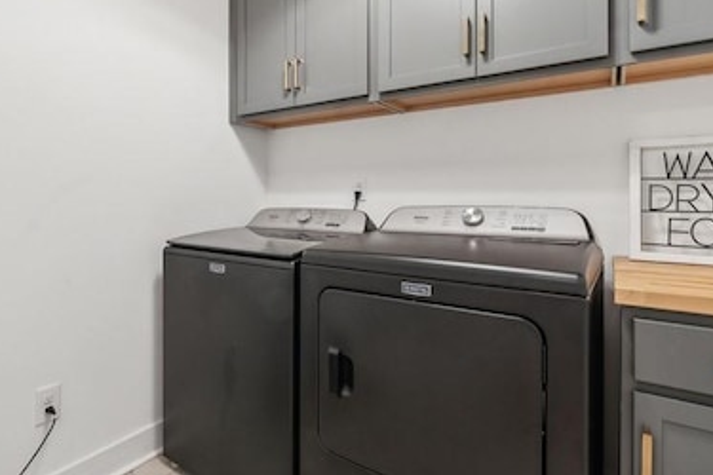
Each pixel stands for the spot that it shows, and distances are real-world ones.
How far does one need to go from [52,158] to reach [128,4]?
699mm

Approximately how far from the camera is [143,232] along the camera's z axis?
161 centimetres

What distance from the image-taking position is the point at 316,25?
168 cm

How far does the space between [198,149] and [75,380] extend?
1.05m

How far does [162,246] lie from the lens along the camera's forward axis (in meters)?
1.70

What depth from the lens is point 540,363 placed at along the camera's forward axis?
1.09 m

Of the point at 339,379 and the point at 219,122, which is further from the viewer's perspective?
the point at 219,122

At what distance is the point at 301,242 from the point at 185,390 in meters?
0.73

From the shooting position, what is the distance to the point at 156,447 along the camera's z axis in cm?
177

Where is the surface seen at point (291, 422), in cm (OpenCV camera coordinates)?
(-23, 57, 138)

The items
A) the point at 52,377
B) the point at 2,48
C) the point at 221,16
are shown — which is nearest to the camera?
the point at 2,48

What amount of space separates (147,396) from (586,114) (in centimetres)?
199

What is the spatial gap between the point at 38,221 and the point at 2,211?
11cm

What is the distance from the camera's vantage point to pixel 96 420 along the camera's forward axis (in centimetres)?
151

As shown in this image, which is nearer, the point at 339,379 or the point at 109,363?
the point at 339,379

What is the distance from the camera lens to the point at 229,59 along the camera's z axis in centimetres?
194

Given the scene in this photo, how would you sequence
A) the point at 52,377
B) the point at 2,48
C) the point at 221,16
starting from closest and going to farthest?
the point at 2,48 < the point at 52,377 < the point at 221,16

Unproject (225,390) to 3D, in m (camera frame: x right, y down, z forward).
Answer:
(-0.49, 0.53, 1.50)

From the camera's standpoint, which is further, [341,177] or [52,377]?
[341,177]

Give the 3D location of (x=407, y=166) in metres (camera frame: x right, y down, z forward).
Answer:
(0.20, -0.33, 1.92)

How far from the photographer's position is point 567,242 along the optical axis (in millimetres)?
1552

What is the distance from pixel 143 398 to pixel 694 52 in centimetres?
214

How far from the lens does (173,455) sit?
5.48ft
